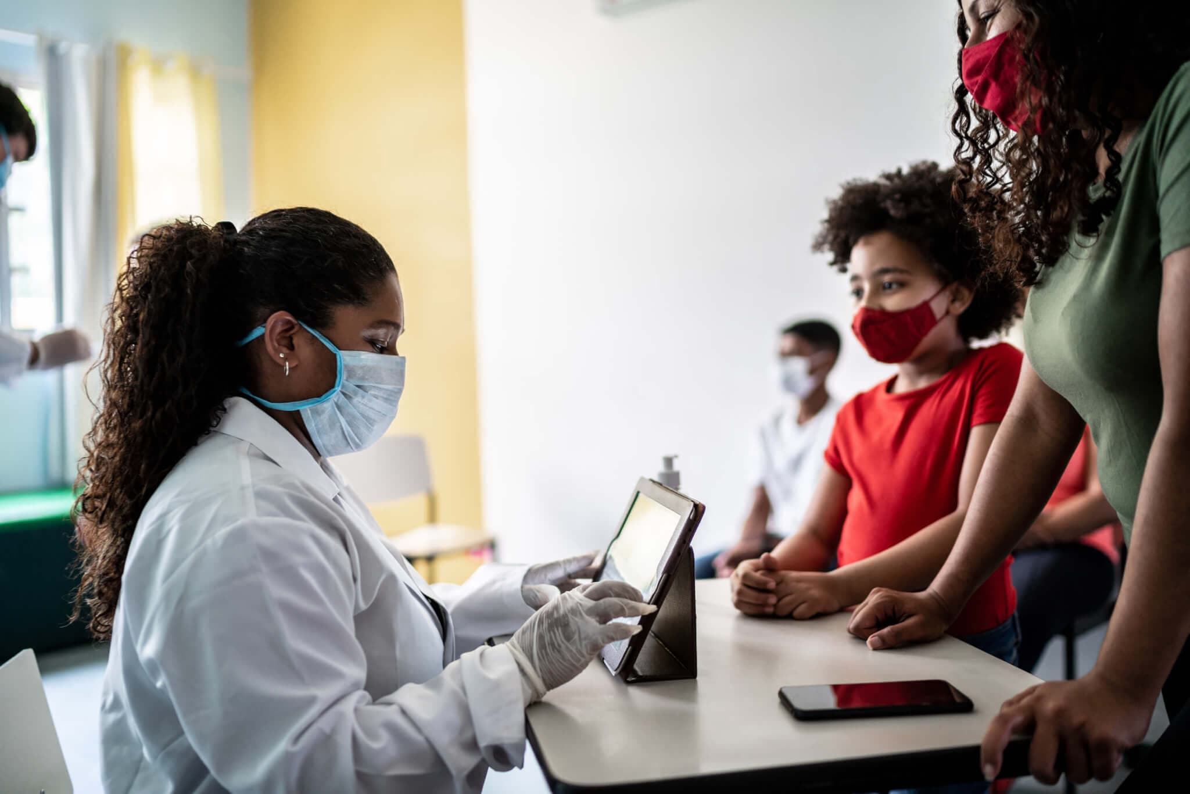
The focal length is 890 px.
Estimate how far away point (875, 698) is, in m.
0.928
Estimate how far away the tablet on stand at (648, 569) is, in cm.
110.0
